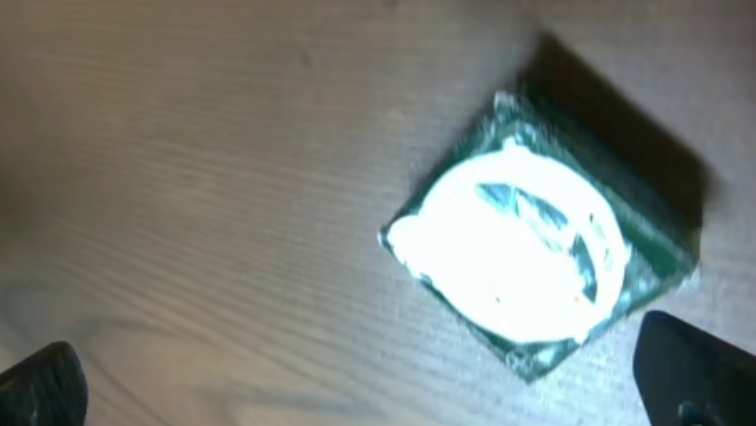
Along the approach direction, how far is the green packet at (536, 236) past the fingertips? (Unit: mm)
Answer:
Approximately 48 mm
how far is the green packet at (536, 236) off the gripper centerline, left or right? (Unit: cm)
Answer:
Right 4.9 cm
